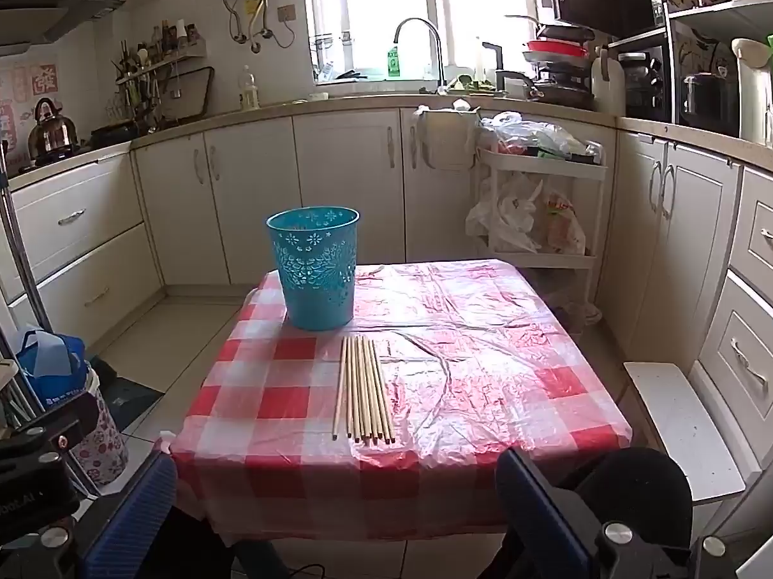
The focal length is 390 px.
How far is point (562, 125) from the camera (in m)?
0.981
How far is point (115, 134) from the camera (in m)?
1.479
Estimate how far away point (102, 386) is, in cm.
102.6
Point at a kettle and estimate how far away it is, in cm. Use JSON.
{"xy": [51, 138], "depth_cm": 118.5}
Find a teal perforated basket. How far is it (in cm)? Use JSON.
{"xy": [314, 241], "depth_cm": 50.1}
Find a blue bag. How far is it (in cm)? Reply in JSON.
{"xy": [55, 368], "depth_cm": 75.1}
